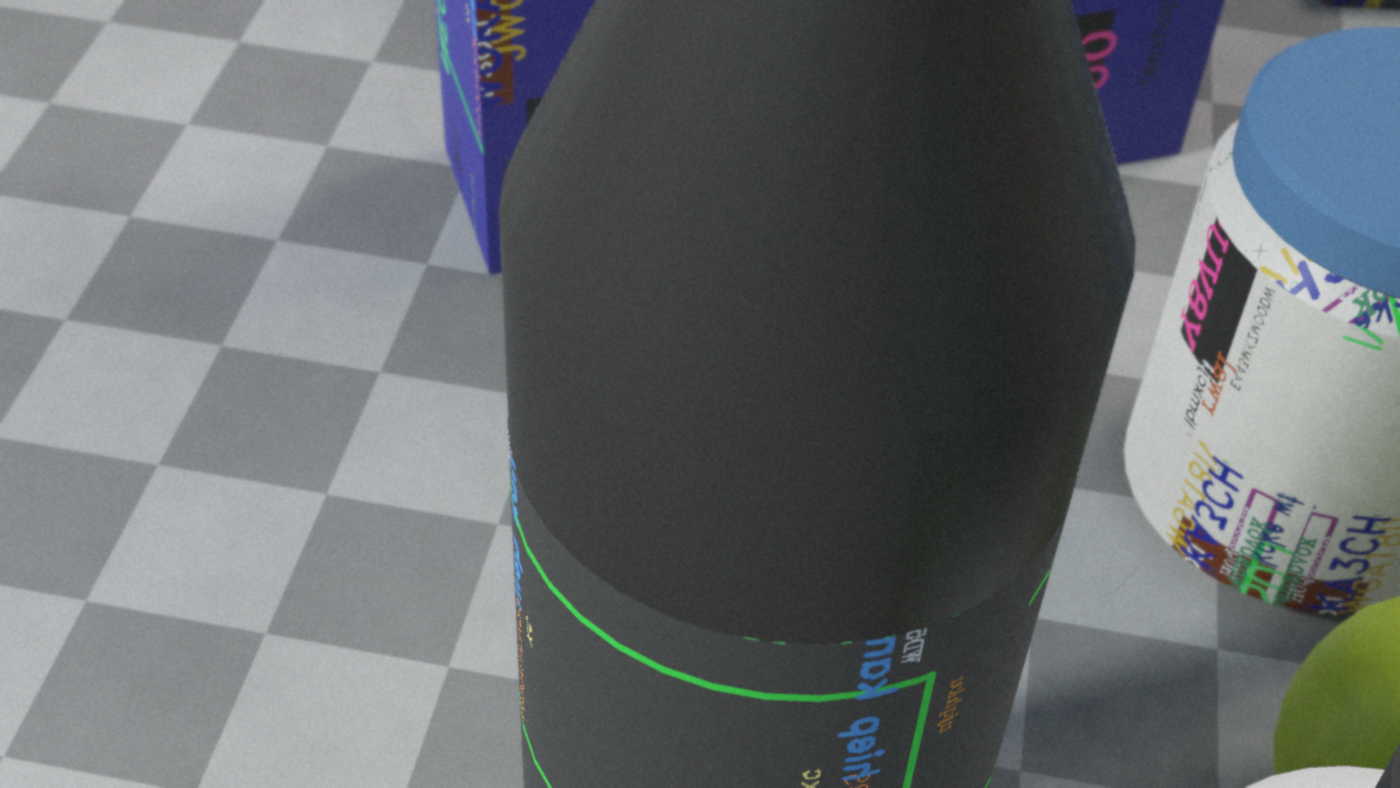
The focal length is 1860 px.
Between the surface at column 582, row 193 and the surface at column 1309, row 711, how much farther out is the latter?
About 14.6 centimeters.
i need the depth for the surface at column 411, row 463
About 44.0 centimeters.
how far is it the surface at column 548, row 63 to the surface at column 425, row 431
About 9.3 centimeters.
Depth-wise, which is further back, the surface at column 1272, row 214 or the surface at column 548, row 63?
The surface at column 548, row 63.
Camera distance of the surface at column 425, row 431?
About 44.7 centimeters.
